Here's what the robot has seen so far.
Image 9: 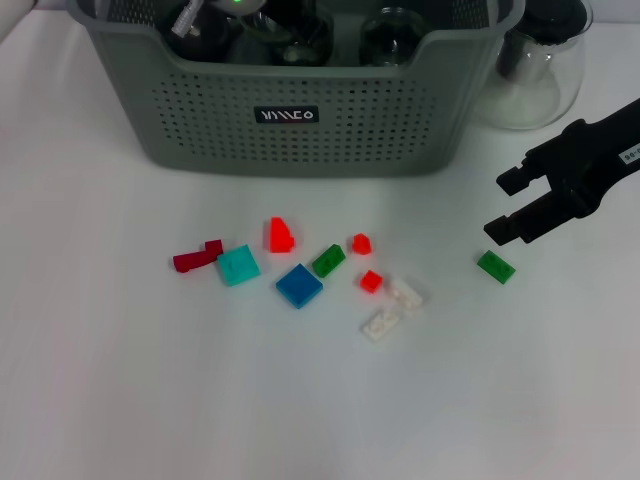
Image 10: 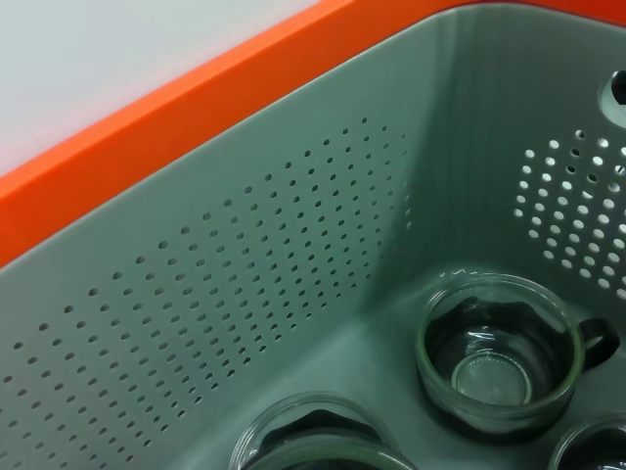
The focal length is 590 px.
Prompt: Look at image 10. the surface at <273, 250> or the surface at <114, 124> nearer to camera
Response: the surface at <114, 124>

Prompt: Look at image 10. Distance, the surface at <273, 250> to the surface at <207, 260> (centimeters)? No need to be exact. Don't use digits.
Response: three centimetres

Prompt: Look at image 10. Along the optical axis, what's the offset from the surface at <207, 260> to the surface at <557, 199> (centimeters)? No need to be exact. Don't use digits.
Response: four centimetres

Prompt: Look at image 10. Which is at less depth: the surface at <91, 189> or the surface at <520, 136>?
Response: the surface at <91, 189>

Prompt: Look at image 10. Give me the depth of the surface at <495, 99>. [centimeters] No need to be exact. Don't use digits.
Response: twenty-seven centimetres

